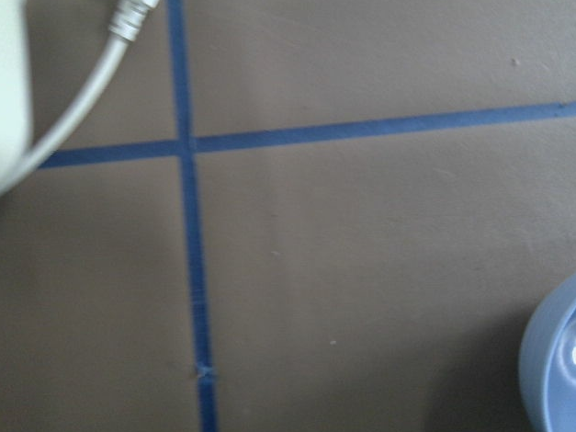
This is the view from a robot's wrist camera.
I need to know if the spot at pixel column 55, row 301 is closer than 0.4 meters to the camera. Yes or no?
Yes
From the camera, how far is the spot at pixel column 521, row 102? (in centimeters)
24.1 centimeters
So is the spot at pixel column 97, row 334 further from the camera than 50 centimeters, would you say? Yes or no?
No
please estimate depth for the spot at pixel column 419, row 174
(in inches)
9.0 inches
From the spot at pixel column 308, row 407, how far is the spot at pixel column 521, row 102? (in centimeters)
20.4 centimeters
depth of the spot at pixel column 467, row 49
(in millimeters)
232 millimeters
